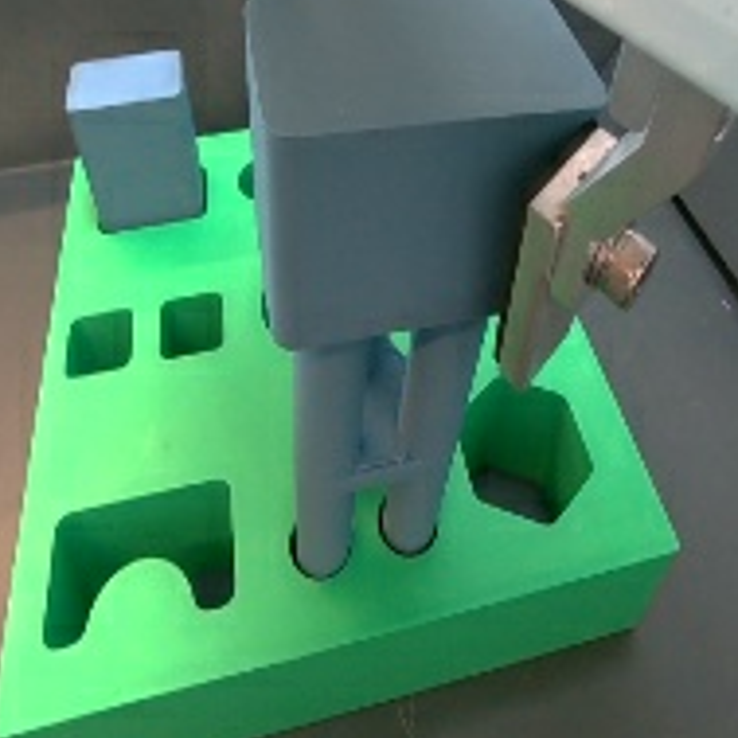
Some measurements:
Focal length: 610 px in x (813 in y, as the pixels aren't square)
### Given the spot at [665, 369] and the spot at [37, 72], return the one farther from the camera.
the spot at [37, 72]

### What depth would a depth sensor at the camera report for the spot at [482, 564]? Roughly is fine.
212 mm

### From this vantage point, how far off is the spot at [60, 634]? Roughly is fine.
212 mm

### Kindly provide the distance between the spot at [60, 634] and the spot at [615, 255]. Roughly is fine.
202 mm

